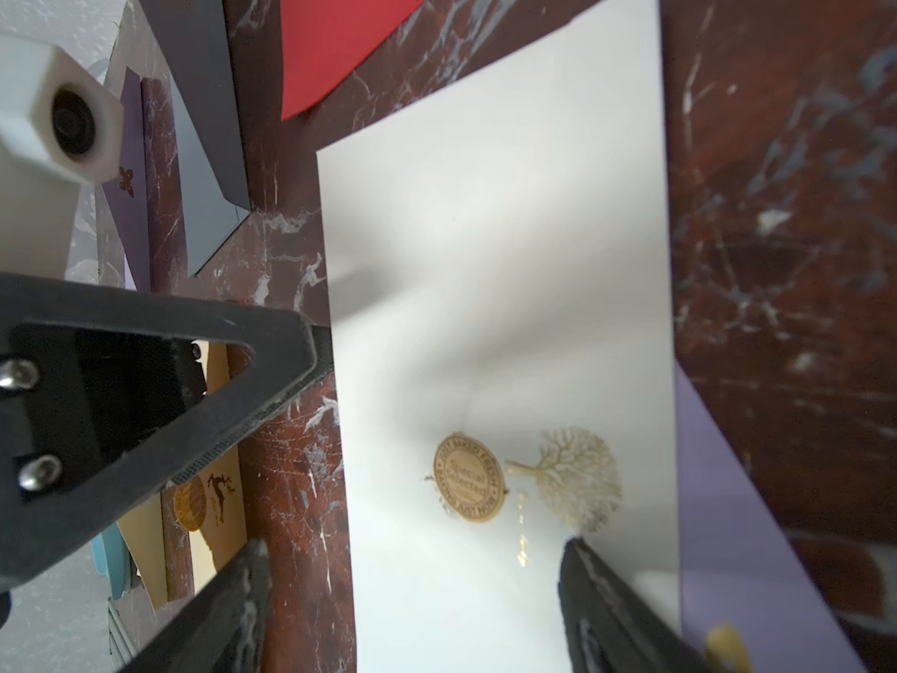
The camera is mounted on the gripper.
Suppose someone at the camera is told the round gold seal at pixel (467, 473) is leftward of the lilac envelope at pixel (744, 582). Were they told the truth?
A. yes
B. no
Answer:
A
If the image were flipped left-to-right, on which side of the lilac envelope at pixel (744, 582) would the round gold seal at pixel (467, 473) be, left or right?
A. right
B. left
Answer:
A
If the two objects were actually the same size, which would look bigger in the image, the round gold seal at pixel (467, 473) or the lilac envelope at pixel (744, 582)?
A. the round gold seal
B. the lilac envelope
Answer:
B
